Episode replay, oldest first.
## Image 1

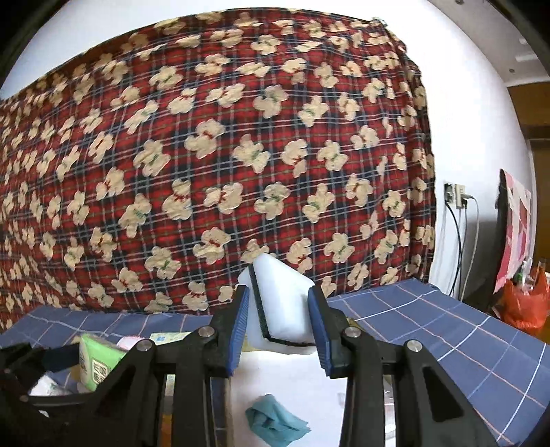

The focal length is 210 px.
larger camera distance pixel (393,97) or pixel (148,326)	pixel (393,97)
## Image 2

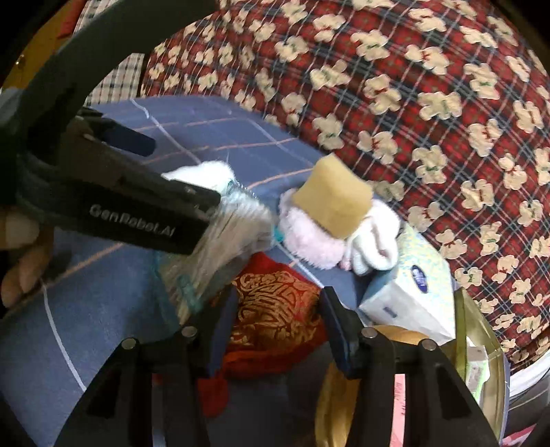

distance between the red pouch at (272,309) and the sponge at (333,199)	9.4 cm
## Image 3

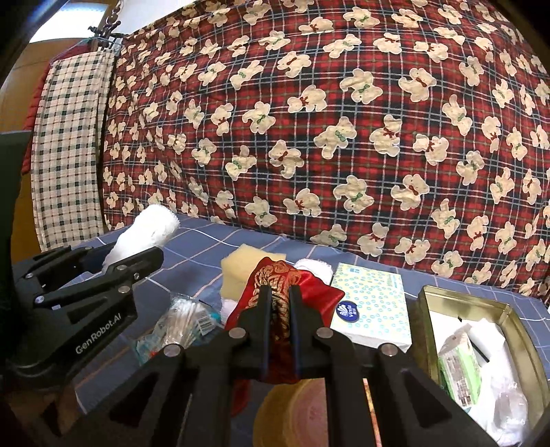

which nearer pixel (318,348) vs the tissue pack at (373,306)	pixel (318,348)
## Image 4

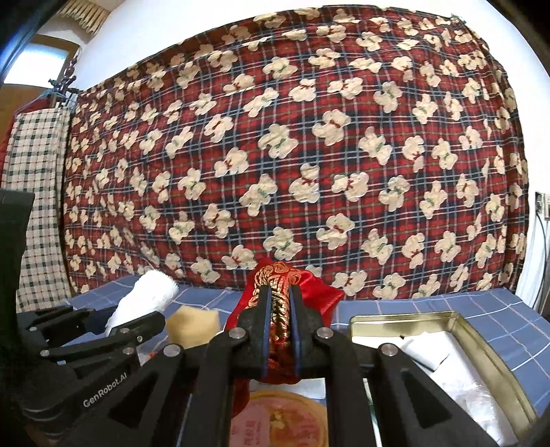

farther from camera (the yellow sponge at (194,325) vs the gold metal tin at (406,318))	the gold metal tin
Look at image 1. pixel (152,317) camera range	37.5 cm
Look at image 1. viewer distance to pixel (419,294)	43.2 cm
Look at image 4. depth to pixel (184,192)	43.6 cm
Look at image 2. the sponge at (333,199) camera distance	15.4 cm
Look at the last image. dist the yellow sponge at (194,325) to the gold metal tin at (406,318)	30.1 cm
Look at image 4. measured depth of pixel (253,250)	44.4 cm
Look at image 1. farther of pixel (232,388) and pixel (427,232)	pixel (427,232)
